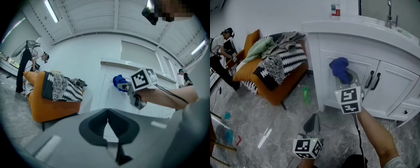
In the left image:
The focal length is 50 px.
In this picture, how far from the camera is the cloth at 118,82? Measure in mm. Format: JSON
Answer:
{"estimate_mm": 272}
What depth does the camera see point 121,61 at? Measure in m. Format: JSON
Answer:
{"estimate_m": 0.364}
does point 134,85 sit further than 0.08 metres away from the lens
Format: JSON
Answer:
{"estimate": true}
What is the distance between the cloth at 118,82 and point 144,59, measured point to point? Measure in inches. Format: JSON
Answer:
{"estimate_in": 64.8}
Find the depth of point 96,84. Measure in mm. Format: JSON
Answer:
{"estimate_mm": 350}
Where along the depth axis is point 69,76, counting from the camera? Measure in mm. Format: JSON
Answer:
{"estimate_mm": 936}
